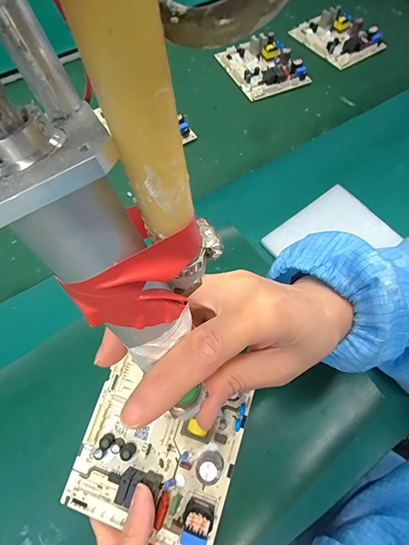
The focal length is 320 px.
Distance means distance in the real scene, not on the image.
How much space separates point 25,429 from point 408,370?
0.371m

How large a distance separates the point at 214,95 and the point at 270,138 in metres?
0.138

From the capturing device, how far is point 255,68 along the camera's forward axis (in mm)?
554

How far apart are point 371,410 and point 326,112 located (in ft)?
1.488

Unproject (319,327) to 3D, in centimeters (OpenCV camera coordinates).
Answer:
(6.2, 3.0, 17.2)

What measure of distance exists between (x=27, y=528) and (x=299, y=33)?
2.759 feet

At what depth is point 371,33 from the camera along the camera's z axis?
60.3 cm

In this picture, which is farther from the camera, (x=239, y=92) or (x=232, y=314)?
(x=239, y=92)

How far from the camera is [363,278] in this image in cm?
19.5

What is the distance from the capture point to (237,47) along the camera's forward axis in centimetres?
59.5

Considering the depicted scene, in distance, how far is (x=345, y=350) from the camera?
0.202m

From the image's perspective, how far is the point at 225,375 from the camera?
6.22 inches

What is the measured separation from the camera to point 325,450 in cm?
30.2

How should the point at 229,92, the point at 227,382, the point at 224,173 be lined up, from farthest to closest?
the point at 229,92 → the point at 224,173 → the point at 227,382

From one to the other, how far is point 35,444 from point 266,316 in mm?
295

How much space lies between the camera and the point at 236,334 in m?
0.135

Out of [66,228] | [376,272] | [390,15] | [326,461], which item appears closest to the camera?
[66,228]

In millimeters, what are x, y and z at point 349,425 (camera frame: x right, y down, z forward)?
(139, 147, 306)

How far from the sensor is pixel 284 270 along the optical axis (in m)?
0.231

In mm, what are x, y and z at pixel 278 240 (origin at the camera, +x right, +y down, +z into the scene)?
(90, -39, 387)

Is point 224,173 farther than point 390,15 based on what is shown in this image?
No

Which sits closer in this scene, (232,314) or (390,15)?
(232,314)
